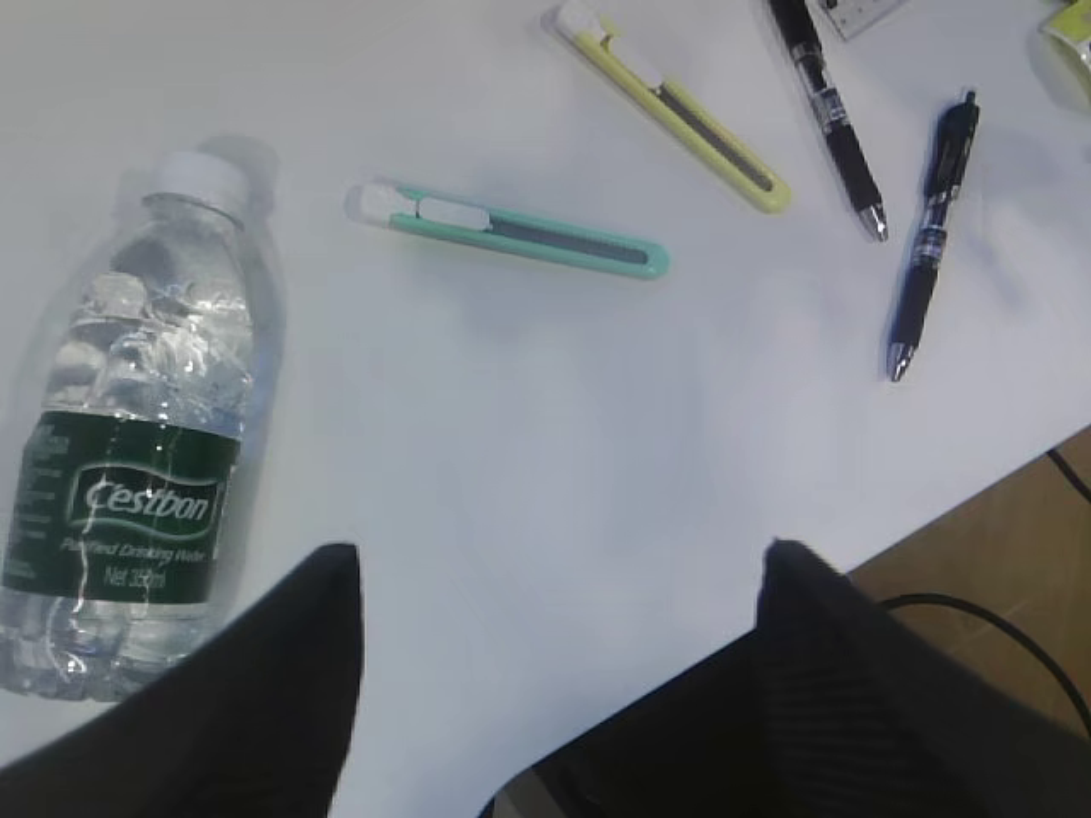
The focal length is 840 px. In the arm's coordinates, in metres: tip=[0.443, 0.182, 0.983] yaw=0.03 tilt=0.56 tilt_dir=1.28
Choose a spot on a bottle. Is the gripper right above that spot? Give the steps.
Bottle: at (130, 452)
Going straight down, the gripper lands at: (449, 547)
Error right in the image ≈ -0.101 m
Error up in the image ≈ 0.030 m
Image right, in the arm's axes = (cos(yaw), sin(yaw)) = (cos(0.03), sin(0.03)) = (1.000, 0.030)
Image up, in the arm's axes = (-sin(yaw), cos(yaw)) = (-0.030, 1.000)
Move = error right × image right + error up × image up = -0.101 × (1.000, 0.030) + 0.030 × (-0.030, 1.000) = (-0.102, 0.027) m
Goal = tip + move = (0.443, 0.182) + (-0.102, 0.027) = (0.341, 0.209) m
Distance to move = √((-0.102)² + 0.027²) = 0.106 m
Lined up (within 0.02 m)? 0.106 ≥ 0.02, so no
